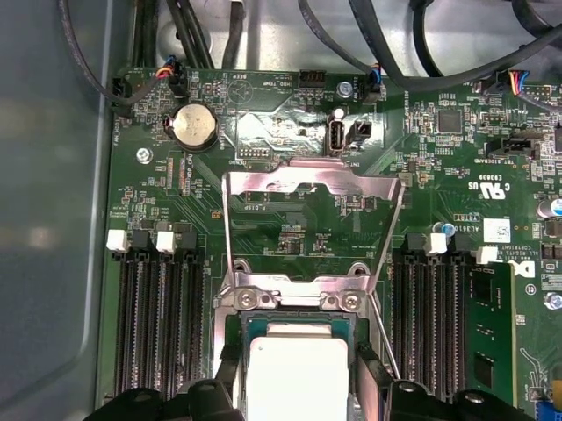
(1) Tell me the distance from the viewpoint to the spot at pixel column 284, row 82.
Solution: 16.9 centimetres
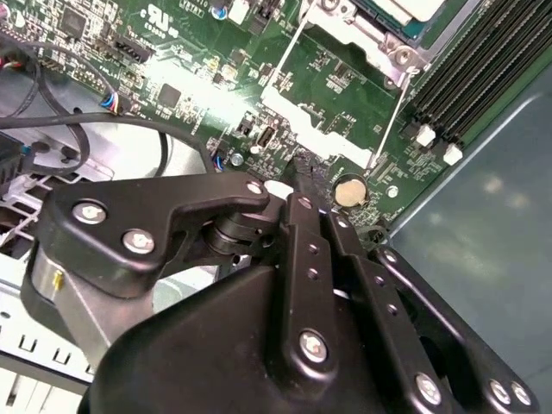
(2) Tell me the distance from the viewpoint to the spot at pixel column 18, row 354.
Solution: 19.1 centimetres
